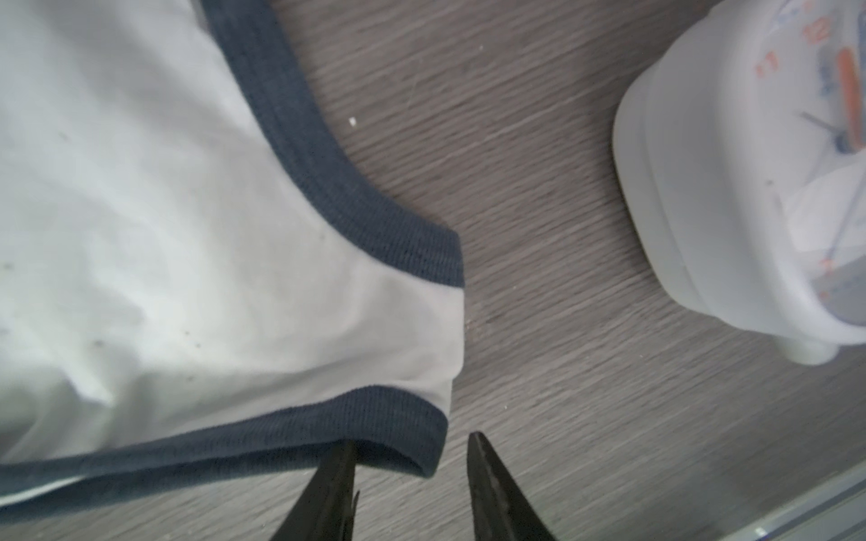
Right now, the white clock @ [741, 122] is 11 centimeters from the gripper tips.
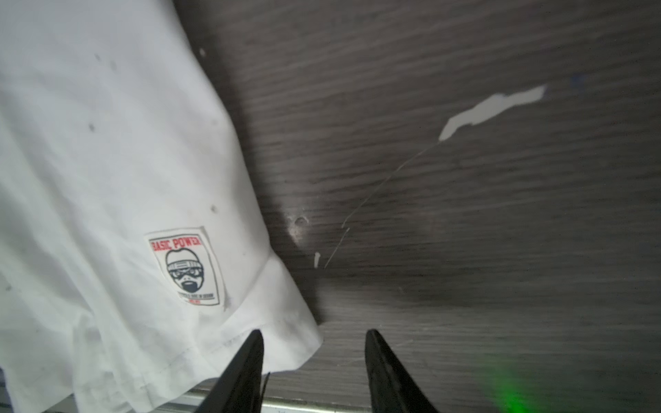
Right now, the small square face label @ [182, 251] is 7 centimeters from the gripper tips.
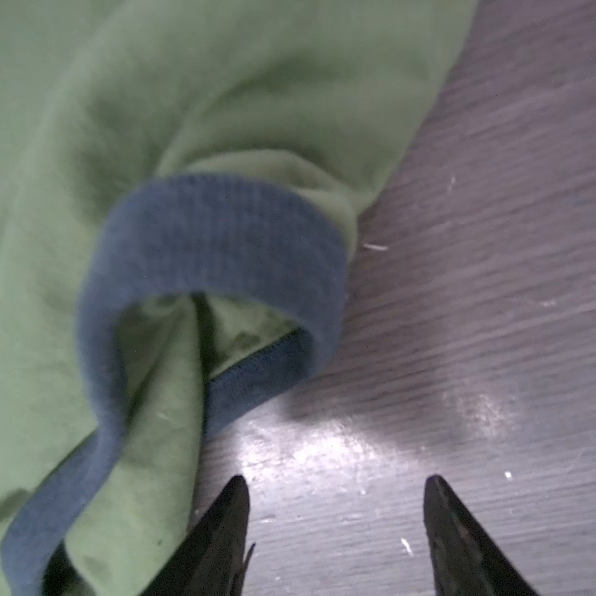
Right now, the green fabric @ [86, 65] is 12 centimeters from the gripper tips.
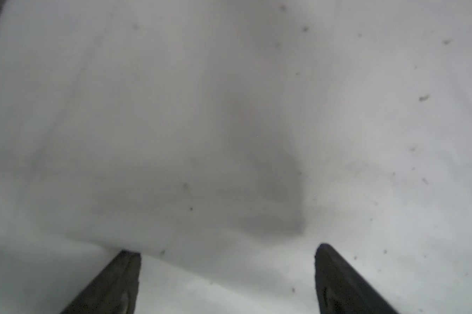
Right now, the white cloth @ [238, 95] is 6 centimeters from the gripper tips.
